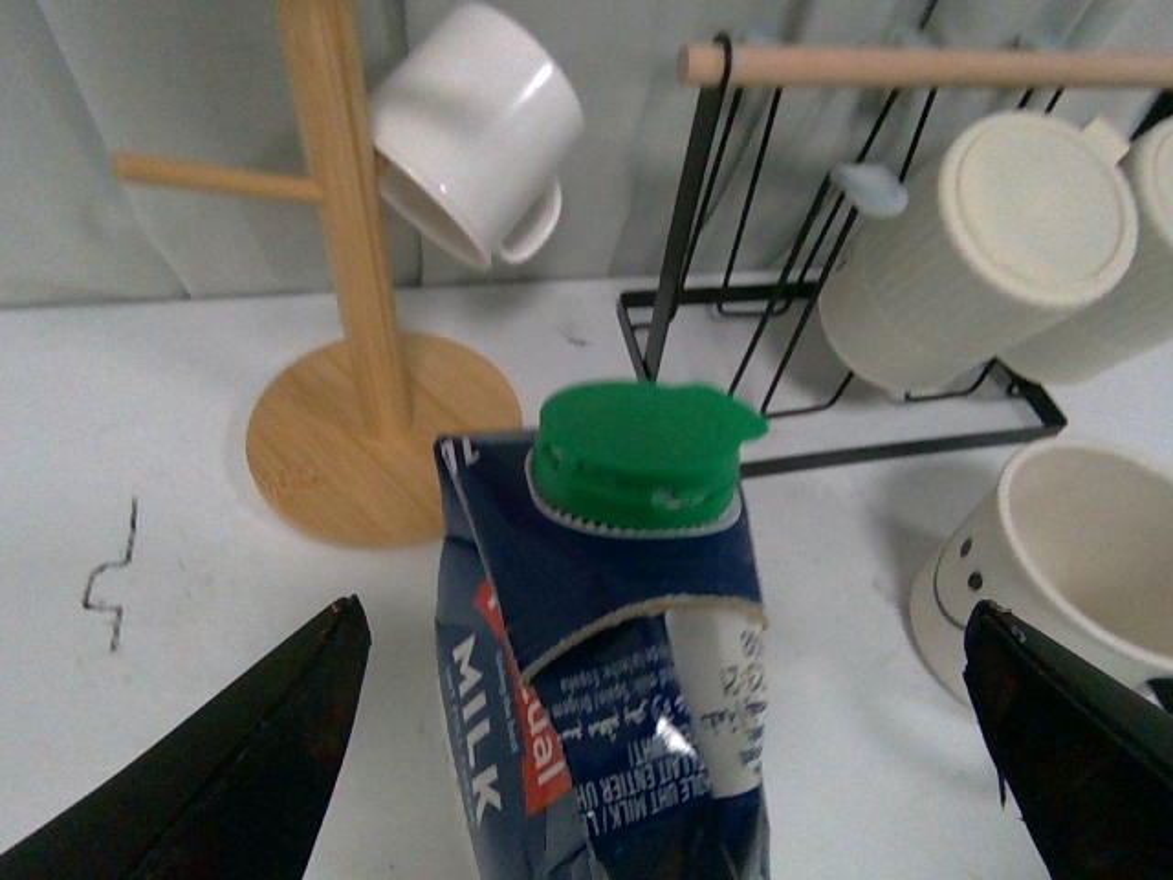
Which one is closer up, the small white cup at (1016,230) or the green cap? Reply in plain English.
Answer: The green cap, by the look of it.
the small white cup at (1016,230), width
Answer in cm. Reply in plain English.
Answer: 7.0 cm, roughly.
